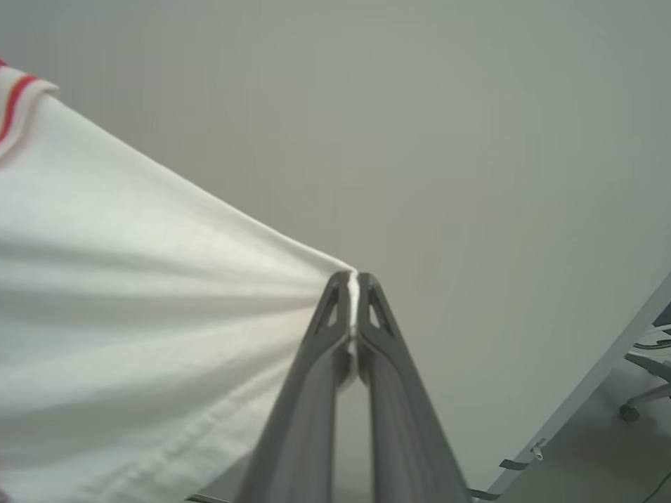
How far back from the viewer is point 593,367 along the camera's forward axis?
1.375ft

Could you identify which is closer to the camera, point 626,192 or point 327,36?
point 327,36

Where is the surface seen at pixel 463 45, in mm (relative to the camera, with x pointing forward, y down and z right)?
(292, -179, 111)

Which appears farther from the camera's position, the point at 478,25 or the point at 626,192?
the point at 626,192

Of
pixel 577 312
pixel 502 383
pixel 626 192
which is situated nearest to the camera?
pixel 626 192

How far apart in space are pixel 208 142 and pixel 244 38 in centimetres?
9.9

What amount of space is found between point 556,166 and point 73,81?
46.8 cm

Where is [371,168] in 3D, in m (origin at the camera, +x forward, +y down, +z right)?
(0.330, -0.080, 0.035)

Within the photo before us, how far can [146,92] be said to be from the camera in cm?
32.3

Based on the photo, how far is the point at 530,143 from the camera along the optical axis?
31.2cm

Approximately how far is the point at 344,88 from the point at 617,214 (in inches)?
11.80

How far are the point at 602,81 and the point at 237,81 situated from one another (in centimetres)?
32.9

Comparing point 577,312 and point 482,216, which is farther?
point 577,312

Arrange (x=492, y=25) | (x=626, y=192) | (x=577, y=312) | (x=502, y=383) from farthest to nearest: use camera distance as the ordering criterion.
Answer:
(x=502, y=383)
(x=577, y=312)
(x=626, y=192)
(x=492, y=25)

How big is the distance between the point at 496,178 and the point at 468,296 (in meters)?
0.13

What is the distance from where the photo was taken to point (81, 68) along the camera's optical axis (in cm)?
32.1

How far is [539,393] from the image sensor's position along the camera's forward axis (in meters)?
0.43

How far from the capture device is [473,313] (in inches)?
15.33

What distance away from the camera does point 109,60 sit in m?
0.32

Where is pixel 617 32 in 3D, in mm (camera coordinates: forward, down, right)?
(286, -193, 249)

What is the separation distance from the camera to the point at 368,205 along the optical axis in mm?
345

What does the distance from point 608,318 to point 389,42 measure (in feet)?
1.27

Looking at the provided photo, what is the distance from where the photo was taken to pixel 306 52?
299 mm
